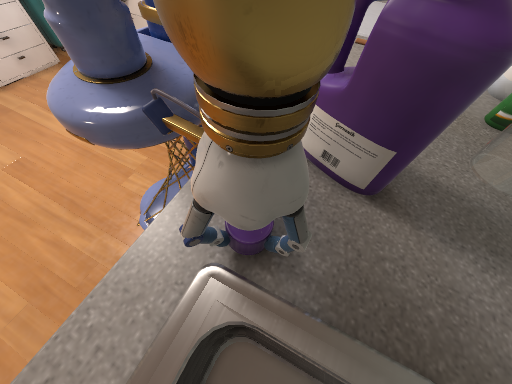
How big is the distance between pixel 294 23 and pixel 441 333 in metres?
0.319

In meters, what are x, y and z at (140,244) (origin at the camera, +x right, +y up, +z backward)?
(-0.143, -0.065, -0.251)

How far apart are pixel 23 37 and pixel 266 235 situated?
9.921 feet

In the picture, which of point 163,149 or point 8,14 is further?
point 8,14

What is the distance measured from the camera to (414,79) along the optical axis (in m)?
0.180

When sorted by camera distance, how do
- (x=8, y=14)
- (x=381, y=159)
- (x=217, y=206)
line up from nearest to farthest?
(x=217, y=206), (x=381, y=159), (x=8, y=14)

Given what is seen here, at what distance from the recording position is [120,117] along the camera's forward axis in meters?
0.376

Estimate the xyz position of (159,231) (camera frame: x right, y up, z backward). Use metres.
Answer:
(-0.125, -0.051, -0.262)

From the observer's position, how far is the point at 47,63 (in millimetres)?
2041

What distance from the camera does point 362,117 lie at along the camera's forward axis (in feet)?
0.762

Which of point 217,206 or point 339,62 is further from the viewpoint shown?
point 339,62

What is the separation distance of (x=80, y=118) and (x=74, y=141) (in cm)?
161.1

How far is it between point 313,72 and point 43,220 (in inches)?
67.41

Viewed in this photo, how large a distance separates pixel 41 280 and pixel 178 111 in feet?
4.150

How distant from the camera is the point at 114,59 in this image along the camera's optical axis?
1.291 ft

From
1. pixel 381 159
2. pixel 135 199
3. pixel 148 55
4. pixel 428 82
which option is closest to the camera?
pixel 428 82

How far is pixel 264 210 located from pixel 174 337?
0.576 ft

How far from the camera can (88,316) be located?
0.683 feet

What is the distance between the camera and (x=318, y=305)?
0.226 metres

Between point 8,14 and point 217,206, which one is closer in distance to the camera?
point 217,206

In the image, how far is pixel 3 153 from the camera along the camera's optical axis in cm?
144.8

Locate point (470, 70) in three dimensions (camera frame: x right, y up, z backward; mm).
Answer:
(167, 95, -158)

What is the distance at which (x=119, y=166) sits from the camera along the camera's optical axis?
144.5cm
